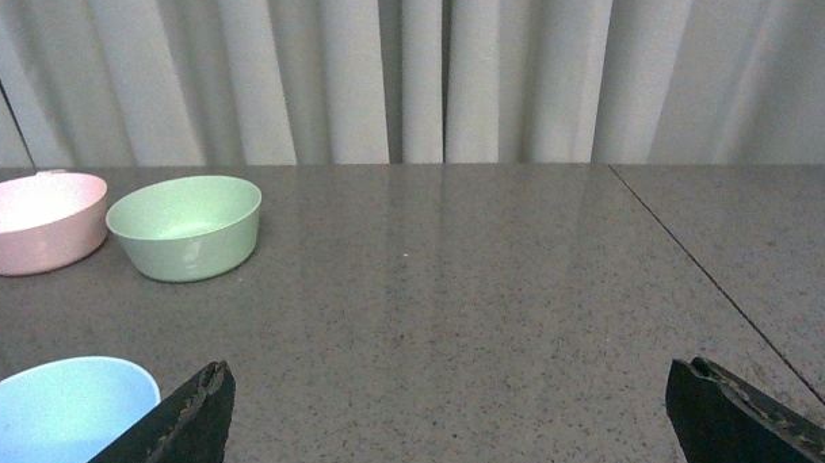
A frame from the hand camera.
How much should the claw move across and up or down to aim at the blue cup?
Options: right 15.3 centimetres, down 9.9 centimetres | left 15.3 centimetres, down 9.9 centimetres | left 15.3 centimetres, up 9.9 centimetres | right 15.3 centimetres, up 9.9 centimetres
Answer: left 15.3 centimetres, down 9.9 centimetres
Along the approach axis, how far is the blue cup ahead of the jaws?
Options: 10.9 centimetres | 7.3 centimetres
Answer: 7.3 centimetres
